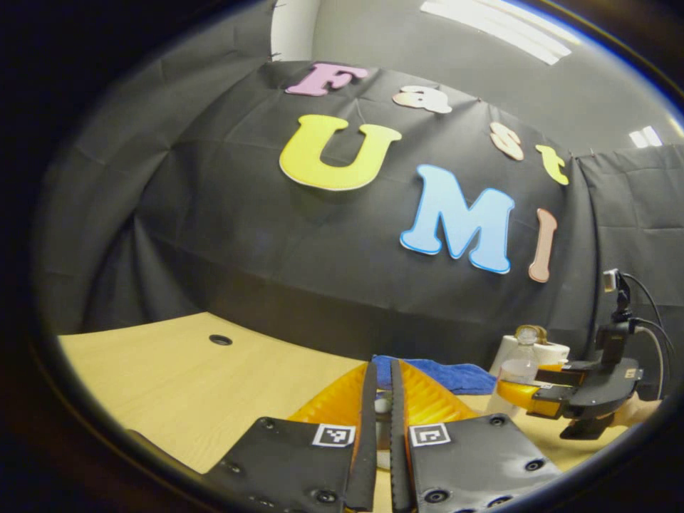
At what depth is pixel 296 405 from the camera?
30.4 cm

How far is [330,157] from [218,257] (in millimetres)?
506

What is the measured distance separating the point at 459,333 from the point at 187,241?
3.041ft

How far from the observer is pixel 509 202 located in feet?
2.149

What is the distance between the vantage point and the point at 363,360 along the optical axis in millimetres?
601

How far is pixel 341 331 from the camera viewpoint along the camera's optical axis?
0.607 m

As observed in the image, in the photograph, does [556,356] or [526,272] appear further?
[526,272]

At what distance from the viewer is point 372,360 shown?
0.570 m

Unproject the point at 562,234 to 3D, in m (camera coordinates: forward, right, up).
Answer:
(0.633, 0.941, 0.125)

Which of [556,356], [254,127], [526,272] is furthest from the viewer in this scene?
[254,127]

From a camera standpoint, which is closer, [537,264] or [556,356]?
[556,356]

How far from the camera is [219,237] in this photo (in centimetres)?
63.2

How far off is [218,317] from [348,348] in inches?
16.95

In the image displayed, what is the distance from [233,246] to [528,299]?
99.8 centimetres

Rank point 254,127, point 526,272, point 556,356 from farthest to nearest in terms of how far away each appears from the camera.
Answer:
point 254,127
point 526,272
point 556,356

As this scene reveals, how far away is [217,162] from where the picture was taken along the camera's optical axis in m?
0.656

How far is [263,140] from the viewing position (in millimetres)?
684

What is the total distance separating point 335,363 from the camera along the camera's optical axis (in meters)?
0.544

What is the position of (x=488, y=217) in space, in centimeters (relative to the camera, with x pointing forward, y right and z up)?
(64.3, 48.7, 15.6)

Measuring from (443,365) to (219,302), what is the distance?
72.4 cm

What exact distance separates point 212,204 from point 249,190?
138 mm

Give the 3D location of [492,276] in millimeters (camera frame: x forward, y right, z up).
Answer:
(611, 479, -70)

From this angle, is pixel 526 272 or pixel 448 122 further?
pixel 448 122
